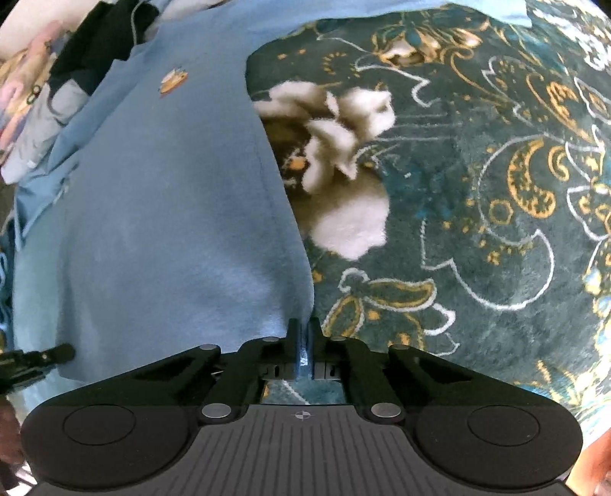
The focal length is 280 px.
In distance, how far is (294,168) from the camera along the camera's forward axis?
0.185 meters

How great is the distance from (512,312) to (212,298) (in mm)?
172

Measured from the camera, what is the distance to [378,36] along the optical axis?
7.30 inches

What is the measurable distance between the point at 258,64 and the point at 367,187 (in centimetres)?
17.0

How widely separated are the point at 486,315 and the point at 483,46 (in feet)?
0.714

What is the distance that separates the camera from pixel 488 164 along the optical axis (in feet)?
0.471

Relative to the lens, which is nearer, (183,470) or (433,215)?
(183,470)

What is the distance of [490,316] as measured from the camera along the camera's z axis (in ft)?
0.434

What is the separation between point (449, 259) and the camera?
14.5 centimetres

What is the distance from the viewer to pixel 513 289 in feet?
0.426

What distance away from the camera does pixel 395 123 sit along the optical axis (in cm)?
16.8

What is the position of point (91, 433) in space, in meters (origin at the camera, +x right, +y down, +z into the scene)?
(-0.044, 0.036, 0.039)

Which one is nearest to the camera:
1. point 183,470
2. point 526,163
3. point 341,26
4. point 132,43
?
point 183,470

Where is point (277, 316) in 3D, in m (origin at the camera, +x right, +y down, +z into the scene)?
(-0.012, 0.028, 0.146)

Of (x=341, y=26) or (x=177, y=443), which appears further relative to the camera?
(x=341, y=26)

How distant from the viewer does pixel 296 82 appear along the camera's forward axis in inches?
7.91

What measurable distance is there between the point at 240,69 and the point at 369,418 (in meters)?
0.273

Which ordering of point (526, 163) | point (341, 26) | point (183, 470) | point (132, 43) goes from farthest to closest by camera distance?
point (132, 43)
point (341, 26)
point (526, 163)
point (183, 470)

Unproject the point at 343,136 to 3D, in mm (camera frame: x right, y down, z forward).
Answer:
(28, -84, 178)

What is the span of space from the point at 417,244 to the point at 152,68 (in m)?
0.377

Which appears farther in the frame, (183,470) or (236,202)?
(236,202)

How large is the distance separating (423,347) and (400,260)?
5.0 cm

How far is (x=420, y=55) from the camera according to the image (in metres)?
0.170
